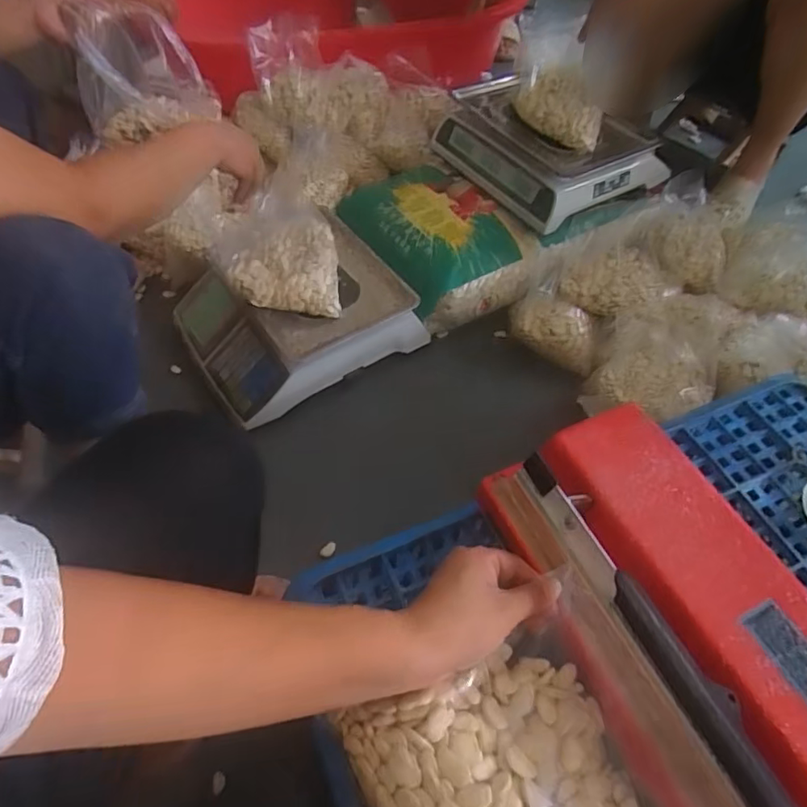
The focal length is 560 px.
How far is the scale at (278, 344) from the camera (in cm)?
95.3
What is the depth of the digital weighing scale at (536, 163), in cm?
106.6
